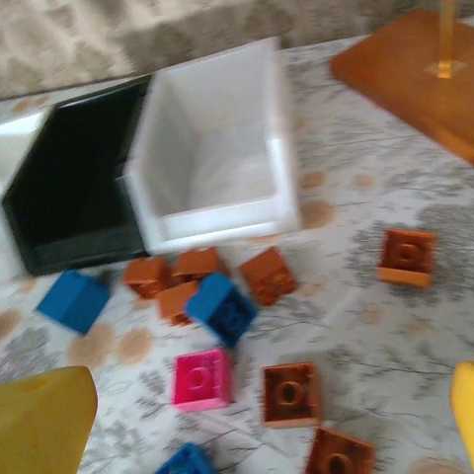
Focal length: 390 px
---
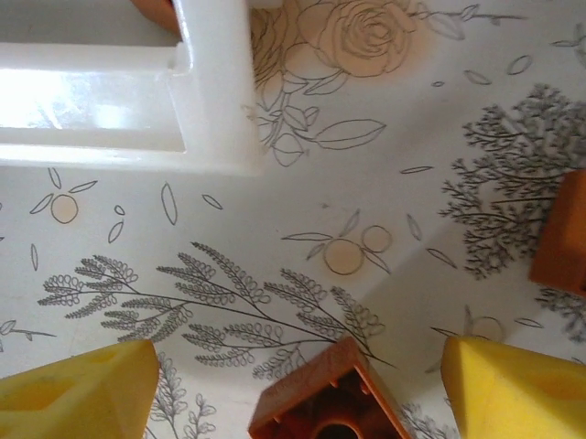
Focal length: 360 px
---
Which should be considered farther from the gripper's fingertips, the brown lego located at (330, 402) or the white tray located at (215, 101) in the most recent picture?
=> The white tray.
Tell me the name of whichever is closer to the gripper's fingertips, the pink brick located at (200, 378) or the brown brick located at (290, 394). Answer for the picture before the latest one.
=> The brown brick.
